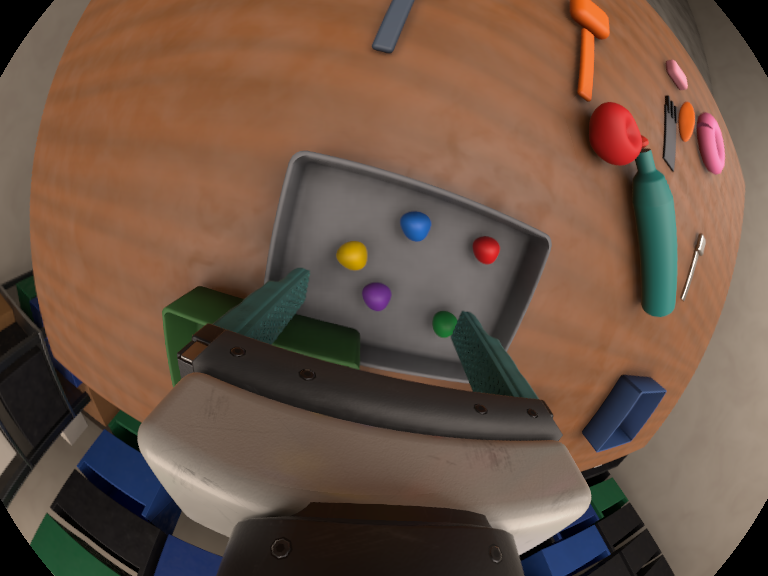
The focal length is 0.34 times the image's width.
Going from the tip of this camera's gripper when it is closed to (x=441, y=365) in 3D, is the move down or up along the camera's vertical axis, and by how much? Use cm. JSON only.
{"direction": "down", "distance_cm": 5.6}

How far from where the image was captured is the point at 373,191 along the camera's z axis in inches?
7.28

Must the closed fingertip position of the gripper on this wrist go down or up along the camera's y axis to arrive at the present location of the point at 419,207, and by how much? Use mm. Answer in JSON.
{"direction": "up", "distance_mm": 73}

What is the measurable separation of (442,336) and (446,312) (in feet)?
0.065

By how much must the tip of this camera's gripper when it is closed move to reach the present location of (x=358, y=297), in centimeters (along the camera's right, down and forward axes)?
(-2.0, -0.5, 2.6)

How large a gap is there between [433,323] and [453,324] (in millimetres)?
17

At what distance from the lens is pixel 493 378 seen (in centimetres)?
11.7

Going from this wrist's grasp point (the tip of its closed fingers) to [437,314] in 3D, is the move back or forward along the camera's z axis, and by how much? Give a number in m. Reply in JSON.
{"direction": "forward", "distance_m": 0.024}

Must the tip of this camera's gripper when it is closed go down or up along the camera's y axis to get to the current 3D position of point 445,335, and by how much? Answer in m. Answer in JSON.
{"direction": "down", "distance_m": 0.026}

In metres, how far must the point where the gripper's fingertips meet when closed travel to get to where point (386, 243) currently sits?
0.048

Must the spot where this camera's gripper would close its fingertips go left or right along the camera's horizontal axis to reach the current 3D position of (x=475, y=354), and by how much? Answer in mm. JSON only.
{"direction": "right", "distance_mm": 54}

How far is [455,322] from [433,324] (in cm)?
1.8

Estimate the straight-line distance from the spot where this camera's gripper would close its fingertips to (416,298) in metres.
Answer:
0.040

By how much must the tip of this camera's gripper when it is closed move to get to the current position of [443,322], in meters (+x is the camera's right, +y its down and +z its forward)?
(0.047, 0.014, 0.018)

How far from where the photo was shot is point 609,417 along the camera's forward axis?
0.280 m

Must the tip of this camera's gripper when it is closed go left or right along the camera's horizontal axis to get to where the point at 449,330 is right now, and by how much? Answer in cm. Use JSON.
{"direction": "right", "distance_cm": 5.2}

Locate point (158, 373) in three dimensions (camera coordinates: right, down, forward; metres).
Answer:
(-0.279, 0.106, 0.230)

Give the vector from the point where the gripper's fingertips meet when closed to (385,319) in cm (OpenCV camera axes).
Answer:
(0.2, 1.4, 3.4)

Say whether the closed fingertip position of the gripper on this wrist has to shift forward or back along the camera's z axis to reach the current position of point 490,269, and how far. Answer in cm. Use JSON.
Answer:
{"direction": "forward", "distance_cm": 2.6}

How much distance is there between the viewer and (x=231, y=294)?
0.206 metres
